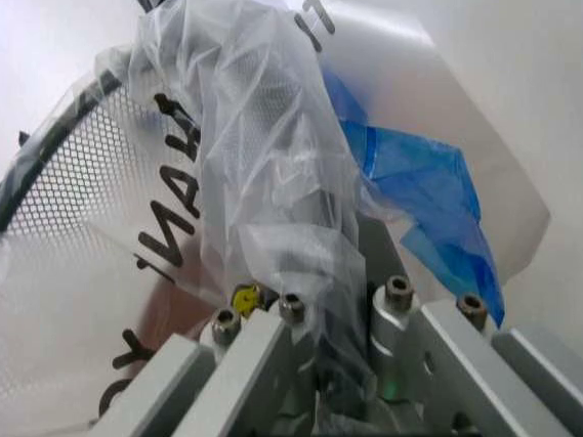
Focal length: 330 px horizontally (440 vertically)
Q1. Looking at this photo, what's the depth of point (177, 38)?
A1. About 12.5 cm.

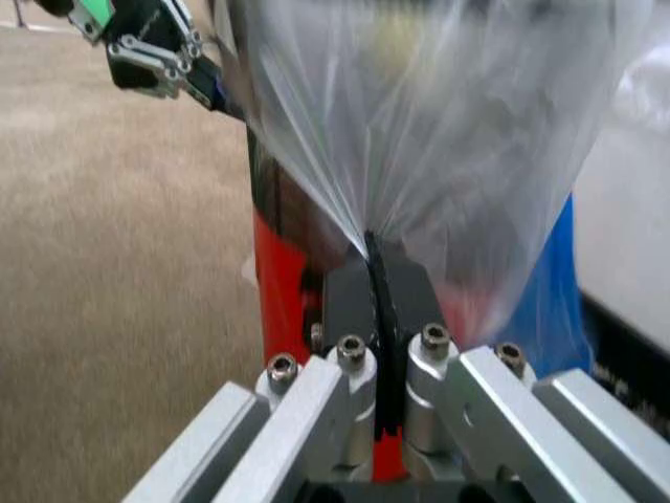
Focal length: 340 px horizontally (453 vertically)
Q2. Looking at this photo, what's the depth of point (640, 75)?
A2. About 33.4 cm.

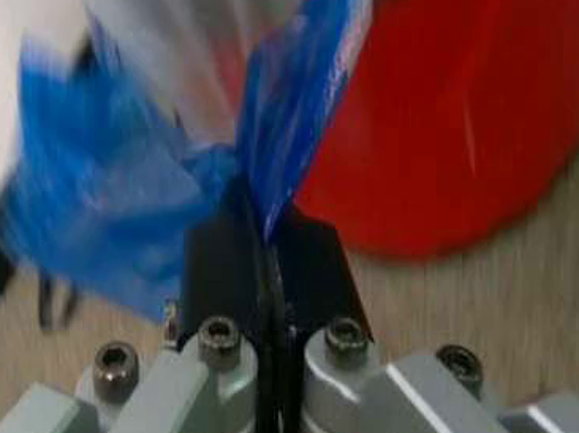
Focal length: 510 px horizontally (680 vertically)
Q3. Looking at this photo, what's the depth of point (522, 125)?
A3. About 22.5 cm.

